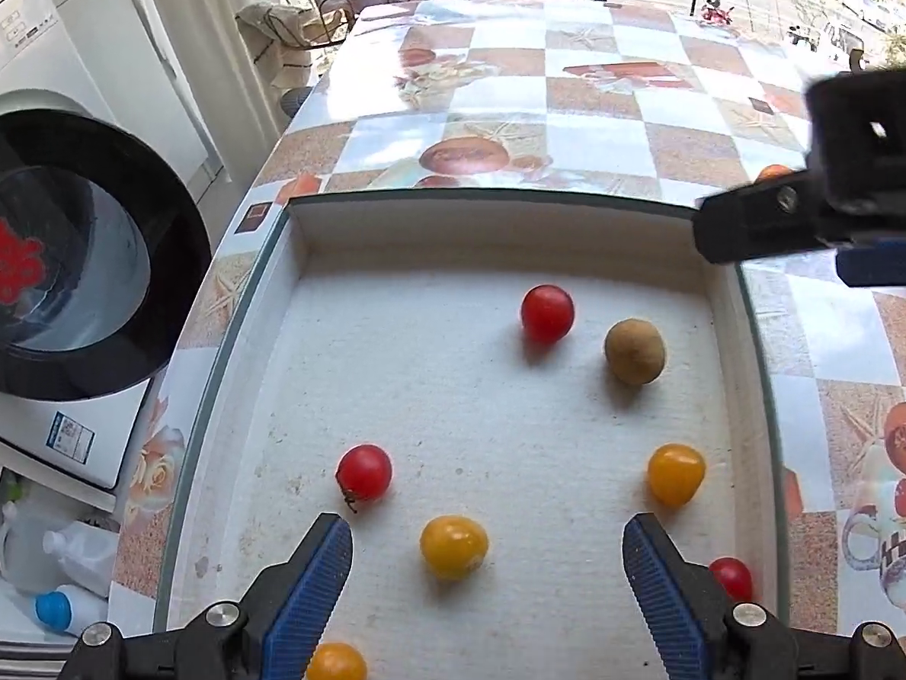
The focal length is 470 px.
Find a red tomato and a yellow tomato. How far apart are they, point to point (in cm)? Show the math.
Red tomato: pixel (549, 311), depth ≈ 18.0 cm
Yellow tomato: pixel (451, 541), depth ≈ 14.4 cm
Gap across the image ≈ 8.7 cm
Depth gap = 18.0 - 14.4 = 3.6 cm
Total distance = √(gap across the image² + depth gap²) = √(8.7² + 3.6²) = 9.4 cm
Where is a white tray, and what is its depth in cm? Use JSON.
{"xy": [379, 331], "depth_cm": 20.2}
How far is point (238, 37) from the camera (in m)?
0.643
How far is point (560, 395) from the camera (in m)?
0.183
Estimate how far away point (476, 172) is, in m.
0.248
